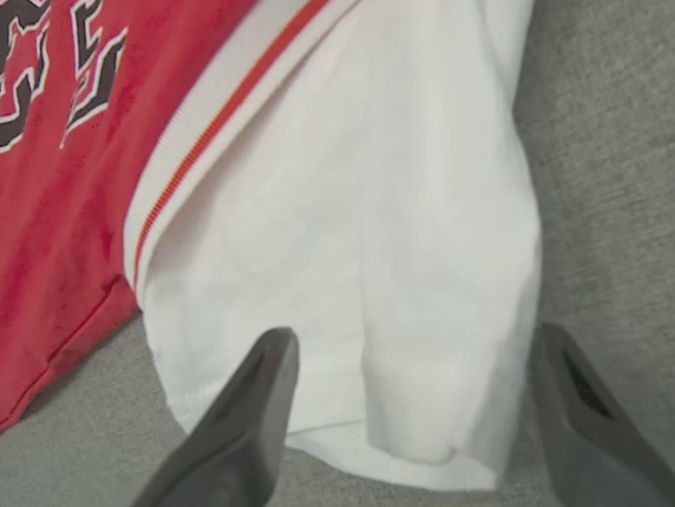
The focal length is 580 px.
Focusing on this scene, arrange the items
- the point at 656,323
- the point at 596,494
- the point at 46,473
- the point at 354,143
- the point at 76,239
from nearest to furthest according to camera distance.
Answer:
the point at 596,494, the point at 656,323, the point at 354,143, the point at 76,239, the point at 46,473

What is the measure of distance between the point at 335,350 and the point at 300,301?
0.60 inches

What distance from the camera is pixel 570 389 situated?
0.083 metres

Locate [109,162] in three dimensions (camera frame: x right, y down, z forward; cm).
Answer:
(-7.3, -2.9, 19.4)

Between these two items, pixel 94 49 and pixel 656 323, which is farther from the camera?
pixel 94 49

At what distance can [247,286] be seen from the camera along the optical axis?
150mm

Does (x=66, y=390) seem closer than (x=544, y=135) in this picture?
No

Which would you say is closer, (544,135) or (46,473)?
(544,135)

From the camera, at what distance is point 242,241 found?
0.149 m

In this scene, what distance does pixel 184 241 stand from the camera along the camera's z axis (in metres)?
0.159

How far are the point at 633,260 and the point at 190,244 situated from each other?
10.8 centimetres

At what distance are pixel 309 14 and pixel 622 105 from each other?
7.0 cm

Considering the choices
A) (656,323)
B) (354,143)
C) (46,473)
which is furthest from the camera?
(46,473)

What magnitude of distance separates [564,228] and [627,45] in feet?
0.113

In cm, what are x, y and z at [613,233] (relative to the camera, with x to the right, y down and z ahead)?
(5.1, -0.4, 10.3)

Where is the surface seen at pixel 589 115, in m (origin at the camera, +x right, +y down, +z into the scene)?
(0.047, -0.026, 0.107)

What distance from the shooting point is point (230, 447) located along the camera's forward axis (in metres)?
0.075

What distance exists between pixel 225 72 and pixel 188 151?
21mm

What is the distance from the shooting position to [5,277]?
24.3cm

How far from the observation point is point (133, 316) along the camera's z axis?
0.666 ft

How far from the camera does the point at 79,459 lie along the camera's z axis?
9.21 inches

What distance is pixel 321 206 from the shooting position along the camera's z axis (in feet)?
0.447

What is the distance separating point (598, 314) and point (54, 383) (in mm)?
217
